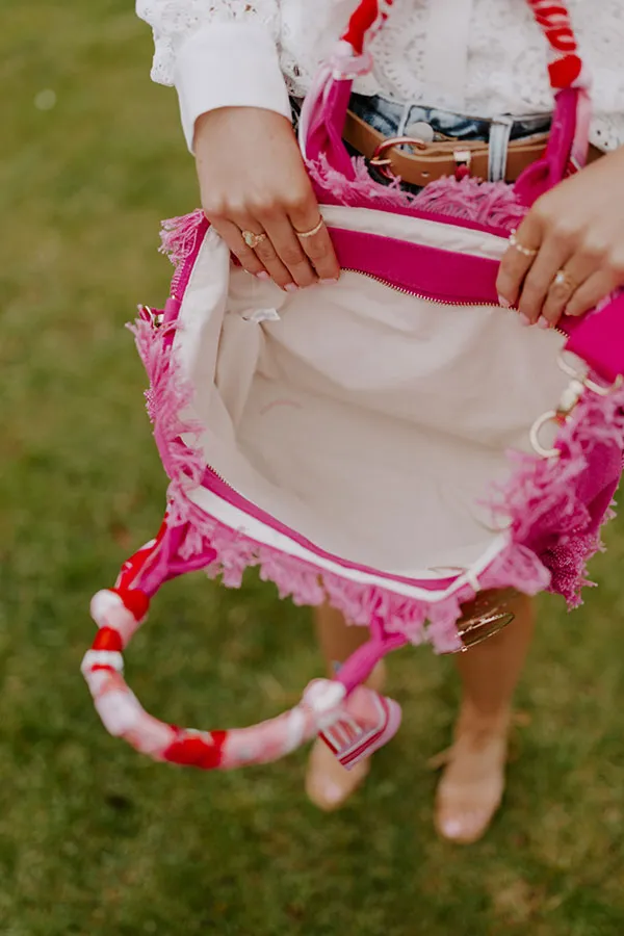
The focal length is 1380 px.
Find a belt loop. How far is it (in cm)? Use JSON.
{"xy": [498, 147], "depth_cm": 113.5}
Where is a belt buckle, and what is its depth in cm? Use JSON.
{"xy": [390, 145], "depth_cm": 115.0}
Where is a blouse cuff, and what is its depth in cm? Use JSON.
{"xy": [229, 73], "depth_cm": 112.2}
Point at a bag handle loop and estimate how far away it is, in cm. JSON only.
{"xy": [234, 746], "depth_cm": 101.1}
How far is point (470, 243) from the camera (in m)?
1.15
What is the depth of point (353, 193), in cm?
115.0
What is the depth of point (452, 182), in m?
1.13
